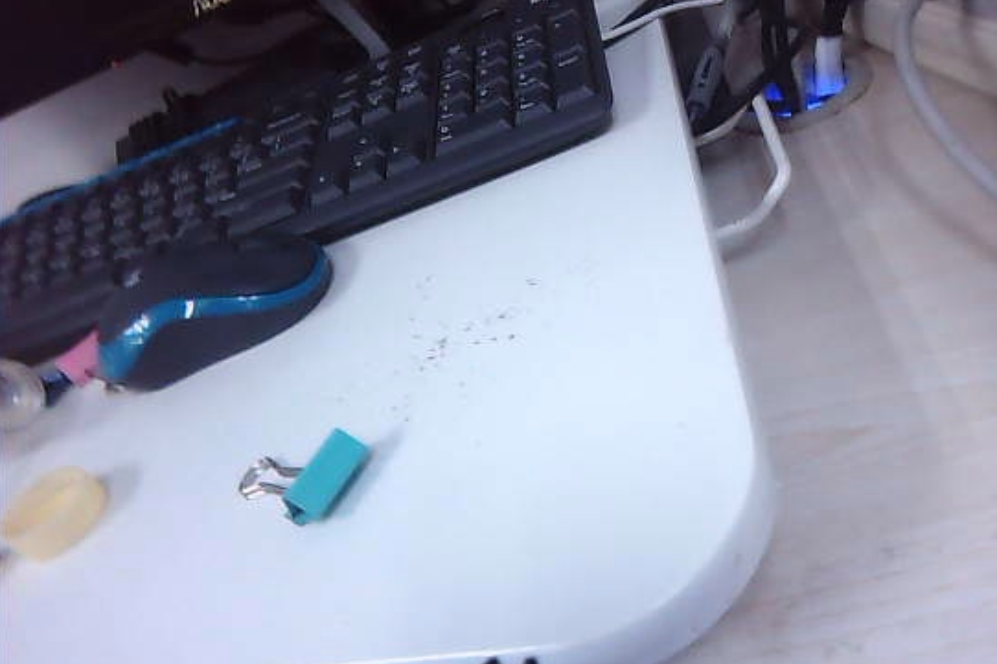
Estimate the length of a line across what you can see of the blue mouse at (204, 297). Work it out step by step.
Physical size ≈ 4.8 cm
Edge pixels: (182, 249), (231, 354)
Size in pixels = √((231 − 182)² + (354 − 249)²) = 116 px
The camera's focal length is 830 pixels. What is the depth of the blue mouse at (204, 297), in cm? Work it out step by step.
Distance from the camera = focal length × physical size / size in pixels = 830 × 4.8 / 116 = 34.3 cm
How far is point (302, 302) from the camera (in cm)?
33.4
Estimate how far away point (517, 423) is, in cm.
23.9
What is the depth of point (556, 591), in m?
0.191
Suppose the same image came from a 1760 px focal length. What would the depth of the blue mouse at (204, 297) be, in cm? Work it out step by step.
Distance from the camera = focal length × physical size / size in pixels = 1760 × 4.8 / 116 = 72.8 cm
